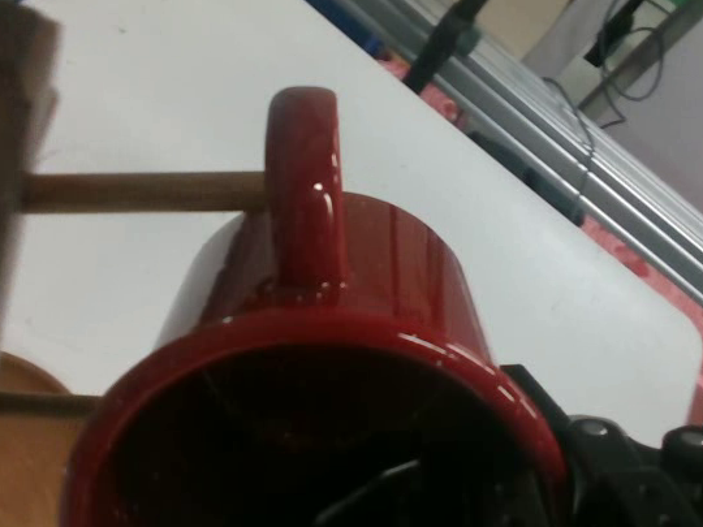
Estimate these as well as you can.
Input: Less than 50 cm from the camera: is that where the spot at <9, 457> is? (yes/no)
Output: Yes
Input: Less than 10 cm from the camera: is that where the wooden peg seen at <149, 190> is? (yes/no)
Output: No
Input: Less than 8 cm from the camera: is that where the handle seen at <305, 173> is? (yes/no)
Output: No
